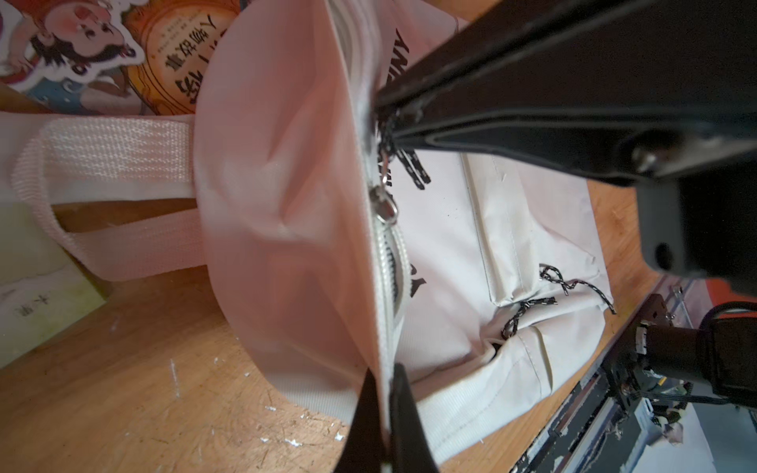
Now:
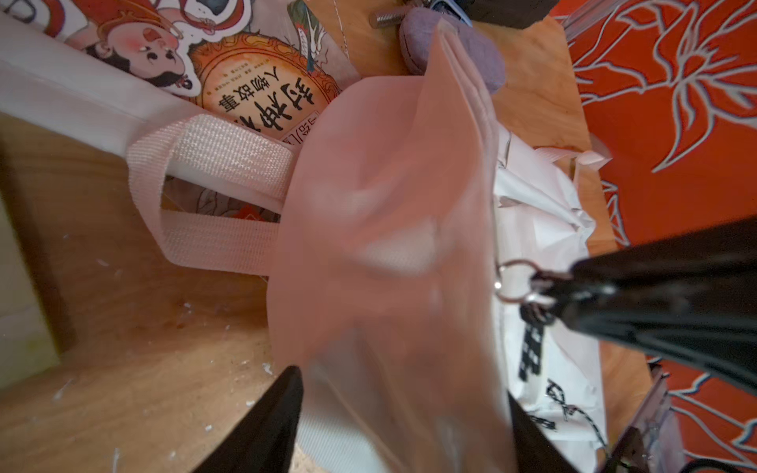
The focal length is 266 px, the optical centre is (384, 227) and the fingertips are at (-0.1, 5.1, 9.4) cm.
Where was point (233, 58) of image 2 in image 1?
[166, 16]
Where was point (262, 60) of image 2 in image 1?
[195, 11]
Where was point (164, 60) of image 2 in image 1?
[102, 35]
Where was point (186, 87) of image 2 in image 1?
[130, 55]
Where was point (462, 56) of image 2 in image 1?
out of view
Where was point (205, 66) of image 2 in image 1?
[141, 31]
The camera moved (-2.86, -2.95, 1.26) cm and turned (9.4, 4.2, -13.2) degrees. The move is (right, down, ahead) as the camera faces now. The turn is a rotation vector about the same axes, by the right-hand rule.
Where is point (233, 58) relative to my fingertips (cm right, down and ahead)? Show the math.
Same point in image 1: (166, 16)
Lens distortion: small
Corrected for the turn = (166, 16) rotated by (-9.4, -4.2, 13.2) degrees = (208, 29)
Shift in y = 29 − 58 = -29 px
Pixels from centre = 29 − 227 = -198 px
Depth = (focal length × move down − pixels from centre × move ahead) / shift = (266 × (-2.95) − (-198) × 1.26) / (-29) = (-784.7 − (-249.48)) / (-29) = -535.22 / (-29) = 18.5 cm
Right of the camera ≈ -10.6 cm
Down from the camera ≈ -11.0 cm
From the fingertips = (right, down, depth) − fingertips = (-10.6, -11.0, 18.5) − (-0.1, 5.1, 9.4) = (-10.5, -16.1, 9.1) cm
Would closing now pinch that exact spot? no
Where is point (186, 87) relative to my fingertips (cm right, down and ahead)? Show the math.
Same point in image 1: (130, 55)
Lens distortion: small
Corrected for the turn = (130, 55) rotated by (-9.4, -4.2, 13.2) degrees = (161, 51)
Shift in y = 51 − 87 = -36 px
Pixels from centre = 51 − 227 = -176 px
Depth = (focal length × move down − pixels from centre × move ahead) / shift = (266 × (-2.95) − (-176) × 1.26) / (-36) = (-784.7 − (-221.76)) / (-36) = -562.94 / (-36) = 15.6 cm
Right of the camera ≈ -11.7 cm
Down from the camera ≈ -7.7 cm
From the fingertips = (right, down, depth) − fingertips = (-11.7, -7.7, 15.6) − (-0.1, 5.1, 9.4) = (-11.6, -12.8, 6.2) cm
Would closing now pinch that exact spot? no
